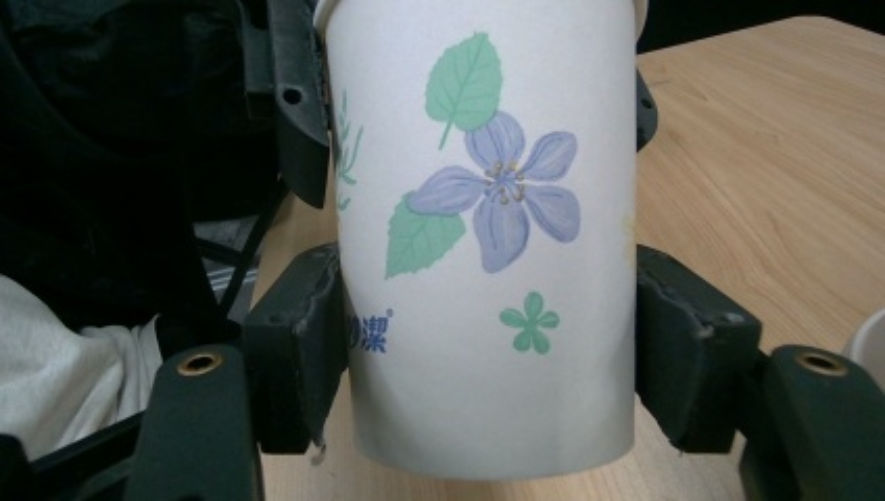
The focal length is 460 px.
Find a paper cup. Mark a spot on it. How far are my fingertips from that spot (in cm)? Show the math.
Where the fingertips would meet: at (477, 276), depth ≈ 11.2 cm
Paper cup: at (483, 88), depth ≈ 6.5 cm
Ahead = object depth - fingertip depth = 6.5 - 11.2 = -4.7 cm
Right of the fingertips ≈ -0.3 cm
Down from the fingertips ≈ -3.0 cm
Distance = √(ahead² + right² + down²) = √((-4.7)² + (-0.3)² + (-3.0)²) = 5.6 cm
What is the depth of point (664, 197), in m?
0.32
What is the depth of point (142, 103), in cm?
28.3
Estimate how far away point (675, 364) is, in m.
0.07
